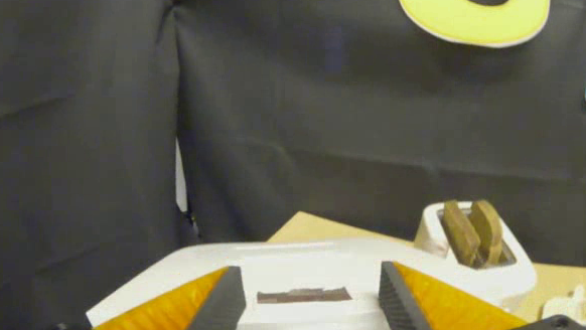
In camera coordinates, the spot at pixel (465,158) has a depth of 57.3 centimeters.
Weighing the spot at pixel (230,218) against the spot at pixel (243,9) for camera distance, the nearer is the spot at pixel (243,9).
From the lens, the spot at pixel (495,233) is about 38.5 centimeters away.
Depth comparison of the spot at pixel (580,73) and the spot at pixel (106,228): the farther is the spot at pixel (106,228).
The camera depth at the spot at pixel (117,110) is 71.2 centimeters.
